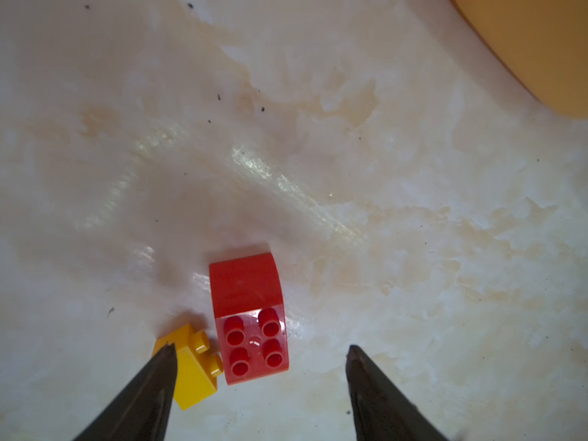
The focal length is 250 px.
1. How far into the scene is the yellow lego near (201, 368), counting from the camera?
A: 0.067 m
B: 0.038 m
C: 0.117 m
D: 0.205 m
C
2. teleop here, will the red lego near (245, 283) fit between the pads at 0.05 m open?
A: Yes
B: No
A
